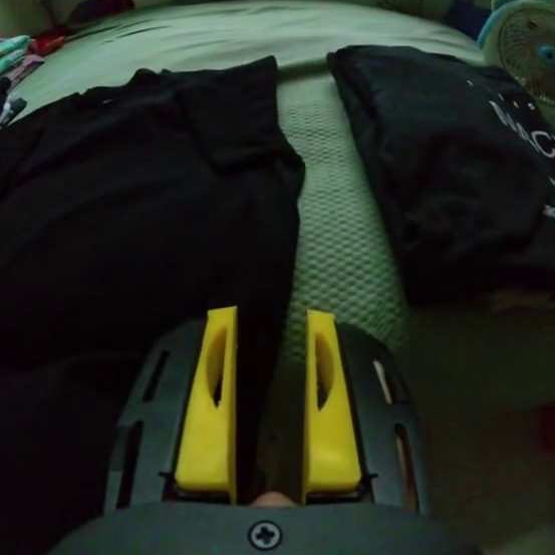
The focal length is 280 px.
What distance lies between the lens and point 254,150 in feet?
0.841

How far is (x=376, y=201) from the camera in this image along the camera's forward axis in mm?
219

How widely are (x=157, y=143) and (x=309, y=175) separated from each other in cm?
17.1

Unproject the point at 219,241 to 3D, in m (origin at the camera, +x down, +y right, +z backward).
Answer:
(-0.028, -0.043, -0.208)

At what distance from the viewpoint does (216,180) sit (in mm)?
241

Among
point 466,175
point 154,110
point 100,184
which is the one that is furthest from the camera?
point 154,110

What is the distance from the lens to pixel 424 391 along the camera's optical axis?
0.201m

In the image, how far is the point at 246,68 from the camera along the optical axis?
0.334 m

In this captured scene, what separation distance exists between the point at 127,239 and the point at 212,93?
0.228m

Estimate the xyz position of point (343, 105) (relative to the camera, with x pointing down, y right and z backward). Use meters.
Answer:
(-0.201, 0.075, -0.294)

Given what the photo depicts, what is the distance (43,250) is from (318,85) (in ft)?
1.262

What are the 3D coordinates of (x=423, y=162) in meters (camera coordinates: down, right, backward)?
(-0.093, 0.112, -0.195)

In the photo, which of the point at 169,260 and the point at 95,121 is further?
the point at 95,121

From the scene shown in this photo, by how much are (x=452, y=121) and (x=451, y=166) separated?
61 mm

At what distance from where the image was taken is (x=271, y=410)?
0.633 feet

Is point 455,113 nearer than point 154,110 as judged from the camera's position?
Yes

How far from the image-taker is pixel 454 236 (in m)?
0.157

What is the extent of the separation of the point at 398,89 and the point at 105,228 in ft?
1.036

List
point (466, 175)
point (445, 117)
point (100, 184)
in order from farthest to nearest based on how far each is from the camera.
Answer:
point (100, 184), point (445, 117), point (466, 175)

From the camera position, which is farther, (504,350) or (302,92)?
(302,92)

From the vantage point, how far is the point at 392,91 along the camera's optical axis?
24.8cm

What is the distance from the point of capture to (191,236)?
0.696ft
